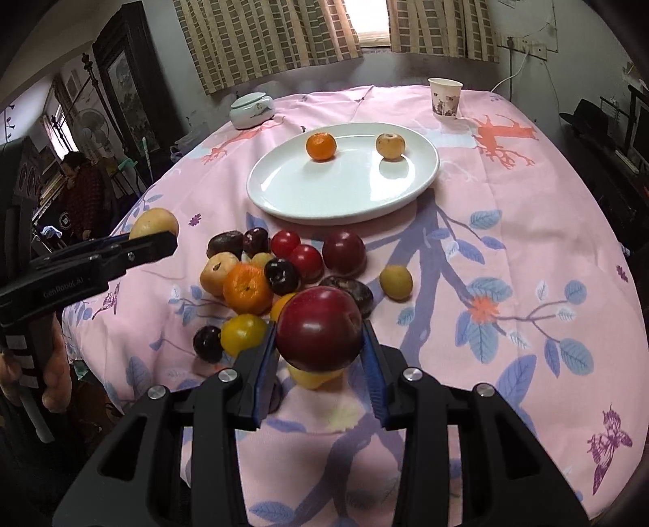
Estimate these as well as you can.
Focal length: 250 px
From where this photo was taken, how far away is the spot at pixel (136, 155)? [millimeters] Approximately 1413 mm.
From where this photo was taken, how far away is the spot at pixel (324, 215)? [millimeters] Approximately 229 mm.
From where this photo was taken, how far away is the spot at pixel (469, 122)? [millimeters] Approximately 367 mm.
From where this photo was taken, how far away is the spot at pixel (523, 159)? [millimeters] Approximately 267 mm.
From where this photo was taken, how far away is the spot at pixel (392, 266)? [millimeters] Approximately 195 mm.
